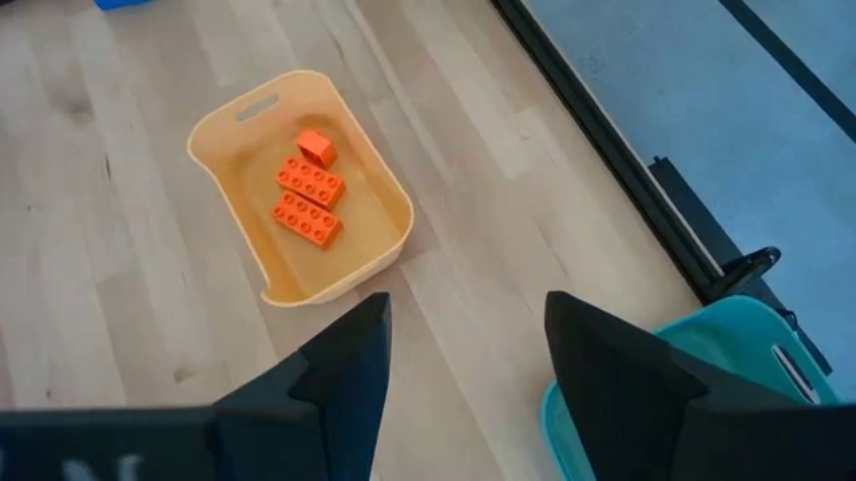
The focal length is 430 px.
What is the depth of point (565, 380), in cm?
9.3
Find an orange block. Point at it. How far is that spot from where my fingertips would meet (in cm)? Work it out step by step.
Where the fingertips would meet: pixel (468, 311), depth: about 10.9 cm
Orange block: pixel (313, 222), depth: about 43.0 cm
Forward = object depth - fingertip depth = 43.0 - 10.9 = 32.1 cm
Right of the fingertips: about -12.2 cm
Down from the fingertips: about -3.4 cm
Total distance = sqrt(forward^2 + right^2 + down^2) = sqrt(32.1^2 + (-12.2)^2 + (-3.4)^2) = 34.5 cm
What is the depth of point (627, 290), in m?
0.420
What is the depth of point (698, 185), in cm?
130.6
